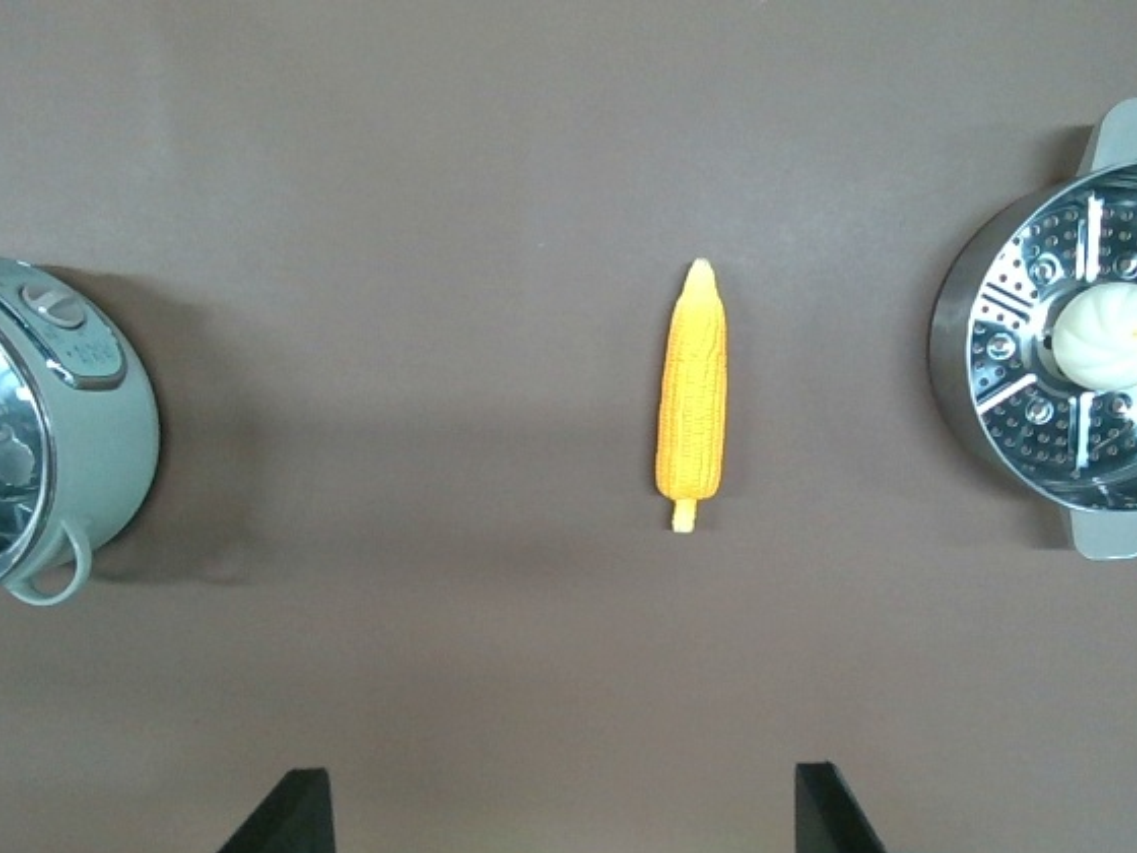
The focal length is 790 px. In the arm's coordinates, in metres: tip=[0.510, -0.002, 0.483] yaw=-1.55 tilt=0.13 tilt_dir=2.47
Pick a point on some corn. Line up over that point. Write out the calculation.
Corn: at (691, 411)
Where the gripper would land: (646, 438)
Gap right in the image ≈ 0.035 m
Gap up in the image ≈ 0.027 m
Image right, in the arm's axes = (cos(yaw), sin(yaw)) = (cos(-1.55), sin(-1.55)) = (0.021, -1.000)
Image up, in the arm's axes = (-sin(yaw), cos(yaw)) = (1.000, 0.021)
Move = gap right * image right + gap up * image up = 0.035 * (0.021, -1.000) + 0.027 * (1.000, 0.021) = (0.028, -0.034) m
Target = tip + move = (0.510, -0.002) + (0.028, -0.034) = (0.538, -0.036) m
Distance to move = sqrt(0.028^2 + (-0.034)^2) = 0.044 m
Lined up to begin with (within 0.02 m)? 0.044 >= 0.02, so no
